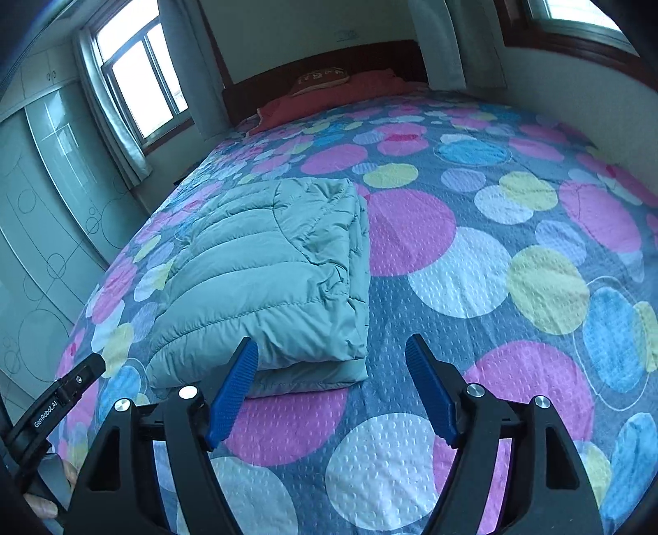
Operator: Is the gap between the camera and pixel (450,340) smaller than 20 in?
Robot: Yep.
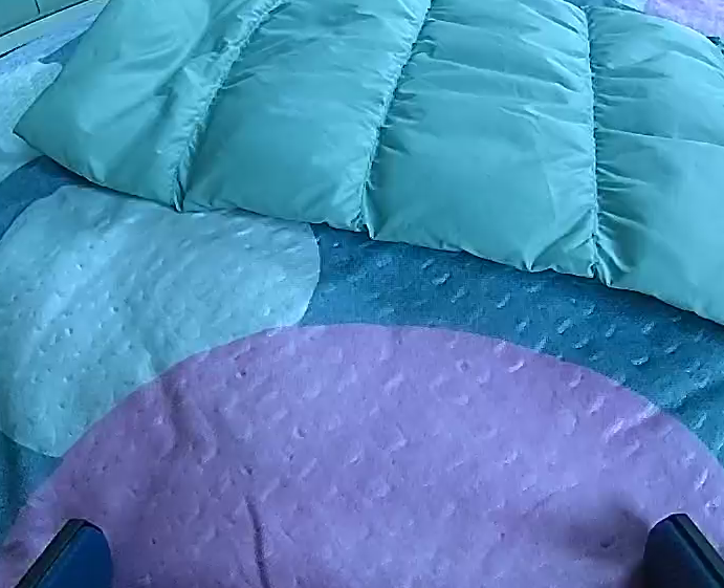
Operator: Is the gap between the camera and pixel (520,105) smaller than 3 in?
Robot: Nope.
